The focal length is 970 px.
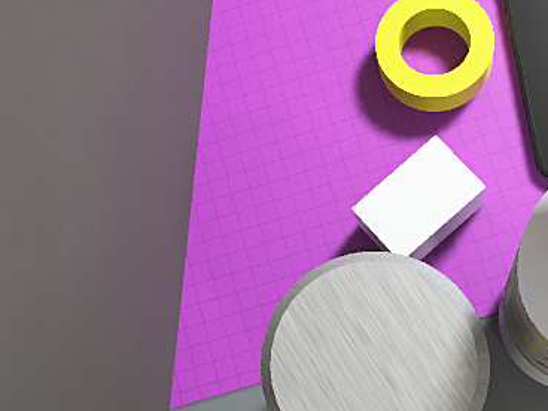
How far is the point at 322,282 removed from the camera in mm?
317

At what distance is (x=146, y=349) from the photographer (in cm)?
39.2

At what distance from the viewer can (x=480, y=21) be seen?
0.425 m

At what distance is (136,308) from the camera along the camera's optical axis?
377 millimetres

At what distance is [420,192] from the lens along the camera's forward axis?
1.314 feet

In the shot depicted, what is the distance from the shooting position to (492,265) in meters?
0.418

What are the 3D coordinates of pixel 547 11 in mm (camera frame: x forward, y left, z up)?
(432, -123, 87)

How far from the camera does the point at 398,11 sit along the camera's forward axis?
43.3 cm

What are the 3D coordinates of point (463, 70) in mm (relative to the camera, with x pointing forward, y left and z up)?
(421, -83, 59)

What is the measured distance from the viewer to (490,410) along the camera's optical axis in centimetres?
40.5

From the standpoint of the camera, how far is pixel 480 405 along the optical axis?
302 millimetres
